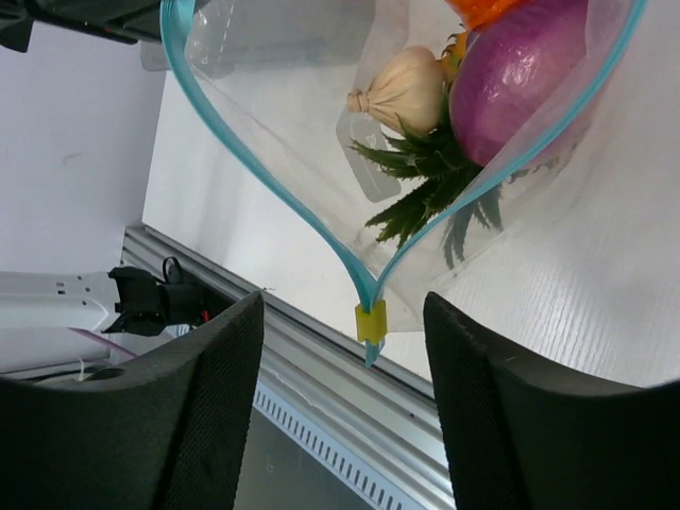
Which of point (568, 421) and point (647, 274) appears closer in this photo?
point (568, 421)

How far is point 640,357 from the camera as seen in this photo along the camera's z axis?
294 mm

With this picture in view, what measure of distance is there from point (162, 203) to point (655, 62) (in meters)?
0.724

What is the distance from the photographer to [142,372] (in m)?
0.079

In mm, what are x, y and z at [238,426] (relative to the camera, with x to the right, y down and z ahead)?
(-28, 44, 108)

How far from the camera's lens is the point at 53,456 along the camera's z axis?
0.046 metres

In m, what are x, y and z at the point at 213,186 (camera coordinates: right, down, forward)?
(-0.207, -0.112, 0.651)

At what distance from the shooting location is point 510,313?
353mm

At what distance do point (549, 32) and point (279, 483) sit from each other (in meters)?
0.554

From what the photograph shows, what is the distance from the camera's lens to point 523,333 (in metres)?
0.345

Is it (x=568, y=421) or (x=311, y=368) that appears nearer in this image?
(x=568, y=421)

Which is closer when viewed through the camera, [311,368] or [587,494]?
[587,494]

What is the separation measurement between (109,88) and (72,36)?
9.3cm

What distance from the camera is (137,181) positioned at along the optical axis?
2.758 ft

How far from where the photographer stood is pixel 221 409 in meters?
0.094

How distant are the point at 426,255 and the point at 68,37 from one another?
715 millimetres

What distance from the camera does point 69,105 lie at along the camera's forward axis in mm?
718
